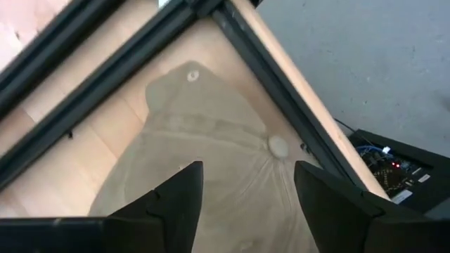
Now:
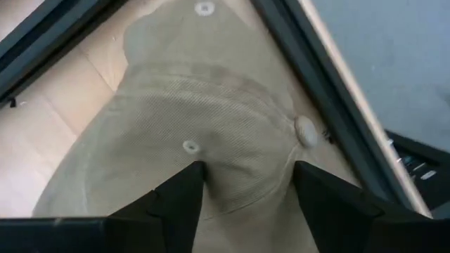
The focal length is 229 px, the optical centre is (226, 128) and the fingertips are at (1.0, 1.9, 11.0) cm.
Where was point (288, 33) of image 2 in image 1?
[266, 76]
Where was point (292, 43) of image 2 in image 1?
[270, 83]
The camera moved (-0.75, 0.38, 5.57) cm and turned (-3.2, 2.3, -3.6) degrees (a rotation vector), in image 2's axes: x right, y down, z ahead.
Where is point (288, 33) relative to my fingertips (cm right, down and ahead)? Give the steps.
Same point in image 1: (266, 76)
Lens distortion: small
Corrected for the turn = (266, 76) rotated by (3.2, -2.3, 3.6) degrees = (261, 65)
Shift in y = 65 - 33 = 32 px
Pixels from centre = 65 - 128 = -63 px
Depth = (focal length × move down - pixels from centre × move ahead) / shift = (229 × 0.38 - (-63) × 5.57) / 32 = (87.02 - (-350.91)) / 32 = 437.93 / 32 = 13.7 cm
Right of the camera = (x - centre x) × depth / focal length = (288 - 226) × 13.7 / 229 = 3.7 cm
Down from the camera = (y - centre y) × depth / focal length = (33 - 128) × 13.7 / 229 = -5.7 cm
Offset = (right, down, depth) - fingertips = (3.7, -5.7, 13.7) - (1.0, 1.9, 11.0) = (2.7, -7.6, 2.7) cm
Between the fingers? no
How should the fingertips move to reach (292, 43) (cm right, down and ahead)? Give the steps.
Same point in image 1: (270, 83)
Lens distortion: small
Corrected for the turn = (270, 83) rotated by (3.2, -2.3, 3.6) degrees = (264, 73)
Shift in y = 73 - 43 = 30 px
Pixels from centre = 73 - 128 = -55 px
Depth = (focal length × move down - pixels from centre × move ahead) / shift = (229 × 0.38 - (-55) × 5.57) / 30 = (87.02 - (-306.35)) / 30 = 393.37 / 30 = 13.1 cm
Right of the camera = (x - centre x) × depth / focal length = (292 - 226) × 13.1 / 229 = 3.8 cm
Down from the camera = (y - centre y) × depth / focal length = (43 - 128) × 13.1 / 229 = -4.9 cm
Offset = (right, down, depth) - fingertips = (3.8, -4.9, 13.1) - (1.0, 1.9, 11.0) = (2.8, -6.8, 2.1) cm
Between the fingers? no
